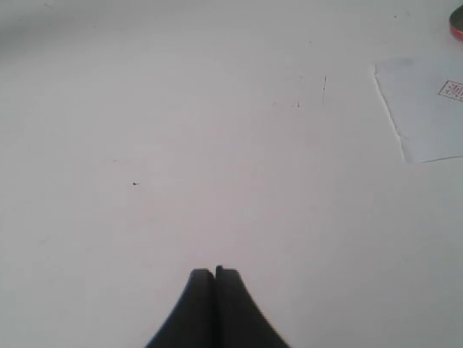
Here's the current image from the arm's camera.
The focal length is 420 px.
What's the move from fingertips to the paper at (436, 106), per gripper axis?
a. 18.6 centimetres to the right, then 1.1 centimetres up, then 24.9 centimetres forward
b. 18.6 centimetres to the left, then 1.1 centimetres up, then 24.9 centimetres forward
Answer: a.
